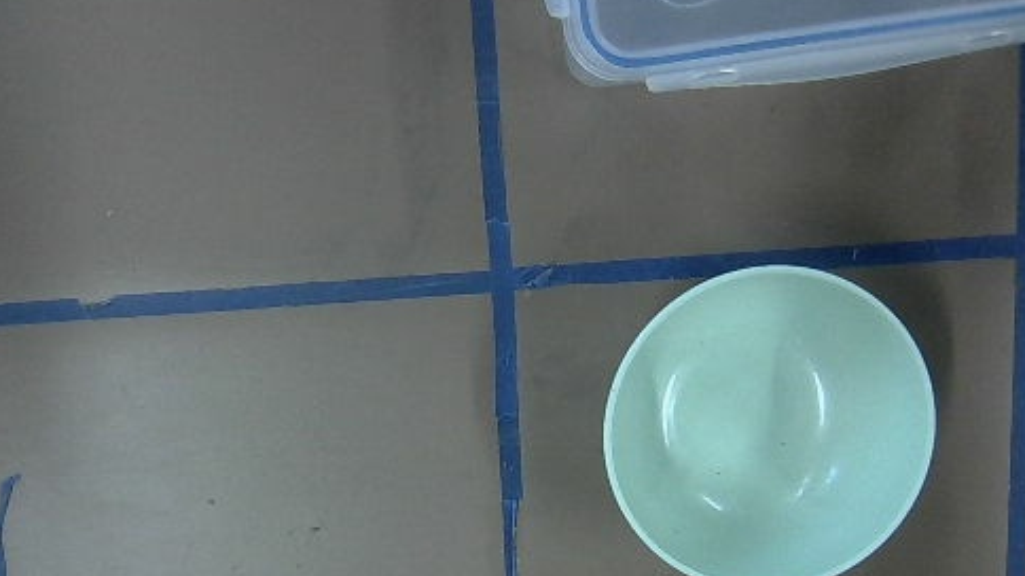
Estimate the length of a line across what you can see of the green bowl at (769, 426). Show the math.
Physical size ≈ 13.4 cm
Edges: (651, 547), (888, 311)
Apparent size = sqrt((888 - 651)^2 + (547 - 311)^2) = 334 px
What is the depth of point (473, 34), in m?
0.424
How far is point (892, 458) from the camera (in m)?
0.415
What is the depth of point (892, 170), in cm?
43.5
